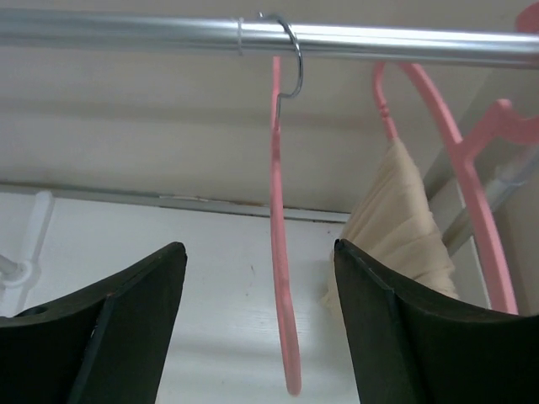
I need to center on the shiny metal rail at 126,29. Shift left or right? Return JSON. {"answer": "left"}
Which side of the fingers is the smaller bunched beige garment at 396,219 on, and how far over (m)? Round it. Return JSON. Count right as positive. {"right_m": 0.14}
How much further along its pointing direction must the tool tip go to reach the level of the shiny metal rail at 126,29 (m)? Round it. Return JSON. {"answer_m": 0.11}
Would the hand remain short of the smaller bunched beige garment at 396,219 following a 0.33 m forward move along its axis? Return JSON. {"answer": false}
